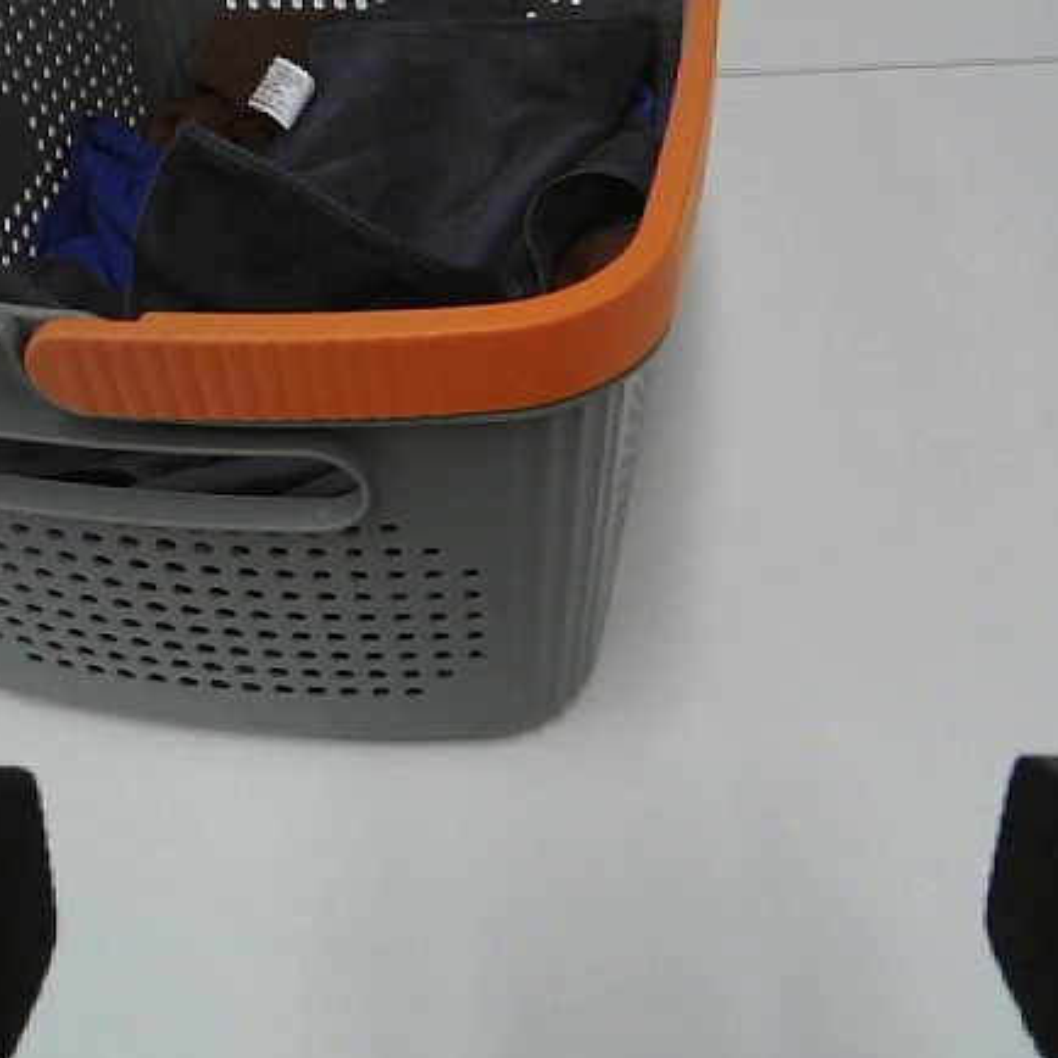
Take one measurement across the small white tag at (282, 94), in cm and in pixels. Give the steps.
True size ≈ 2.7 cm
Edges: (268, 117), (301, 66)
Apparent size = √((301 − 268)² + (117 − 66)²) = 61 px
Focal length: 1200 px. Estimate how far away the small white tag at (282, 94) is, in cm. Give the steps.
Depth = focal length × true size ÷ apparent size = 1200 × 2.7 ÷ 61 = 53.1 cm
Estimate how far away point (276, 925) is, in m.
0.368
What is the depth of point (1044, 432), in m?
0.504
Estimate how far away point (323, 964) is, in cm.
36.0
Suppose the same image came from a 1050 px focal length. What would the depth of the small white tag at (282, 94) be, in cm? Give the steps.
Depth = focal length × true size ÷ apparent size = 1050 × 2.7 ÷ 61 = 46.5 cm
